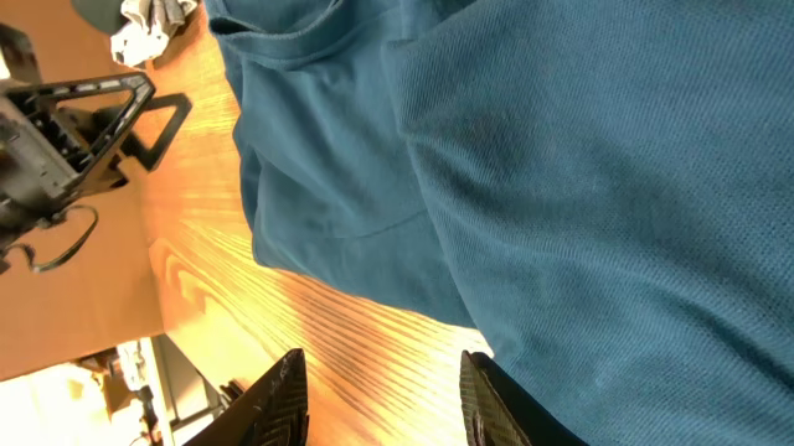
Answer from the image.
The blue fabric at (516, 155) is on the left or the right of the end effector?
right
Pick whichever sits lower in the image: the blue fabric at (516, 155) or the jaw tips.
the jaw tips
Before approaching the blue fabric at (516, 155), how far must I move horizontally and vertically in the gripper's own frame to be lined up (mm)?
right: 53 / up: 25
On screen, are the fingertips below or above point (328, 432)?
above
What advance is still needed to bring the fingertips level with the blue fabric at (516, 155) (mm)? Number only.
98
